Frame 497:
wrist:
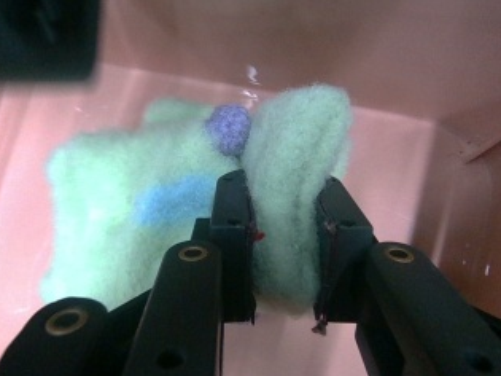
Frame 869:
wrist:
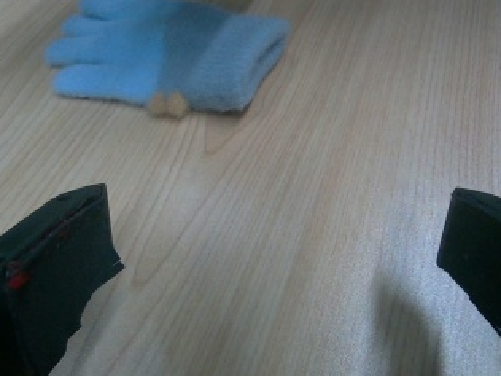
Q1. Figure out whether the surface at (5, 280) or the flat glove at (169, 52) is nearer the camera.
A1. The surface at (5, 280).

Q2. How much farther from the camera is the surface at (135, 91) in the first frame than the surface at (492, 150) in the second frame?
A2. 1.5 in.

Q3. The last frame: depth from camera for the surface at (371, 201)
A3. 5.0 in.

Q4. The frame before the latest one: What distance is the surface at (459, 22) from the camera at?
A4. 3.5 in.

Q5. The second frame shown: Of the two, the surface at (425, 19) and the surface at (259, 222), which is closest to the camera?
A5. The surface at (259, 222).

